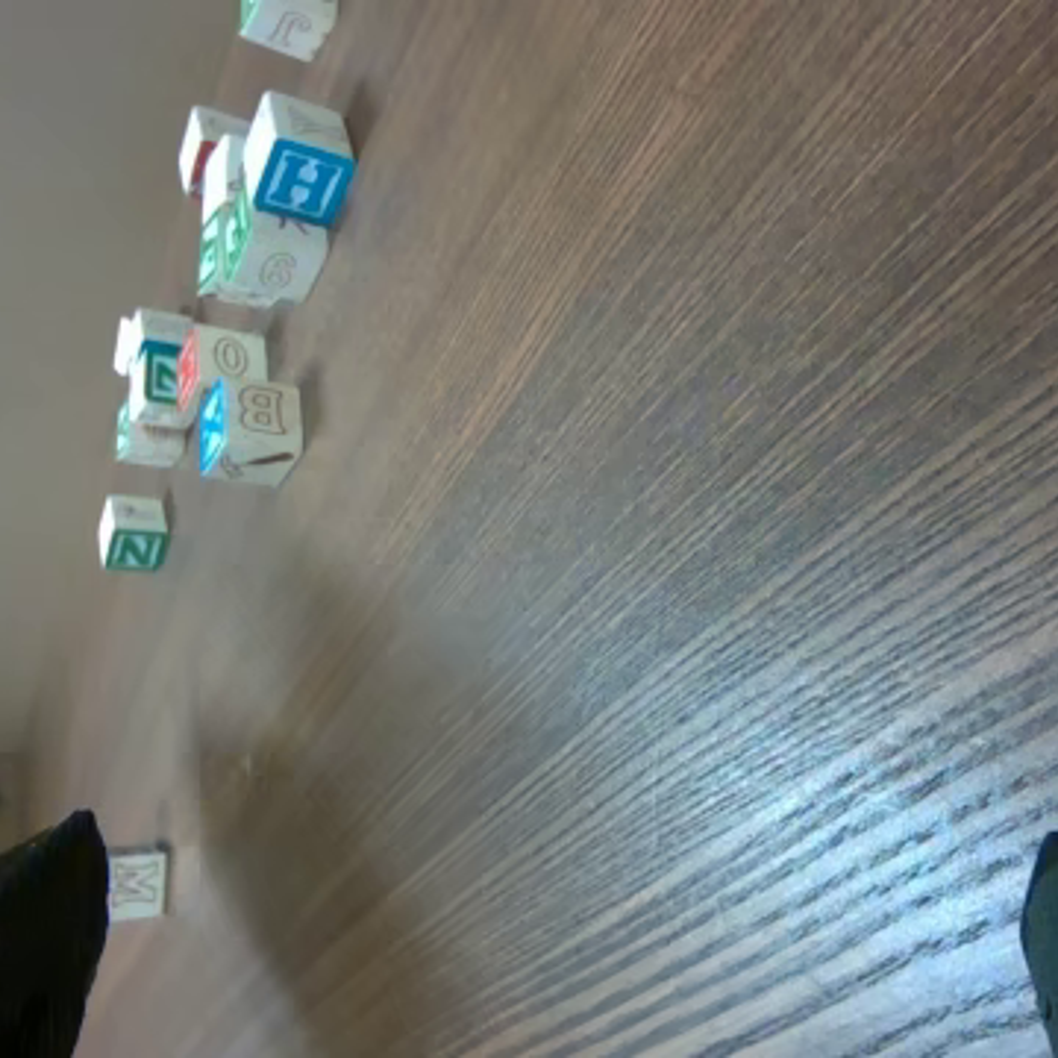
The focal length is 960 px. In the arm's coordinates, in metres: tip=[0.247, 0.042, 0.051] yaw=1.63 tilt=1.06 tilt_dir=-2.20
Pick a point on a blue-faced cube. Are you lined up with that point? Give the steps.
Blue-faced cube: pixel (298, 151)
Going straight down, the gripper lands at: (941, 824)
Offset right in the picture: about -0.223 m
Offset up in the picture: about 0.202 m
Picture right, in the arm's axes = (cos(yaw), sin(yaw)) = (cos(1.63), sin(1.63)) = (-0.059, 0.998)
Picture up, in the arm's axes = (-sin(yaw), cos(yaw)) = (-0.998, -0.059)
Move = offset right * picture right + offset up * picture up = -0.223 * (-0.059, 0.998) + 0.202 * (-0.998, -0.059) = (-0.188, -0.234) m
Goal = tip + move = (0.247, 0.042) + (-0.188, -0.234) = (0.059, -0.192) m
Length of the move = sqrt((-0.188)^2 + (-0.234)^2) = 0.300 m
Lined up (within 0.02 m)? 0.300 >= 0.02, so no
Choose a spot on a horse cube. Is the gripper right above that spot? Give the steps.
Horse cube: pixel (245, 430)
Going straight down, the gripper lands at: (941, 824)
Offset right in the picture: about -0.261 m
Offset up in the picture: about 0.109 m
Picture right, in the arm's axes = (cos(yaw), sin(yaw)) = (cos(1.63), sin(1.63)) = (-0.059, 0.998)
Picture up, in the arm's axes = (-sin(yaw), cos(yaw)) = (-0.998, -0.059)
Move = offset right * picture right + offset up * picture up = -0.261 * (-0.059, 0.998) + 0.109 * (-0.998, -0.059) = (-0.093, -0.267) m
Goal = tip + move = (0.247, 0.042) + (-0.093, -0.267) = (0.154, -0.225) m
Length of the move = sqrt((-0.093)^2 + (-0.267)^2) = 0.283 m
Lined up (within 0.02 m)? 0.283 >= 0.02, so no
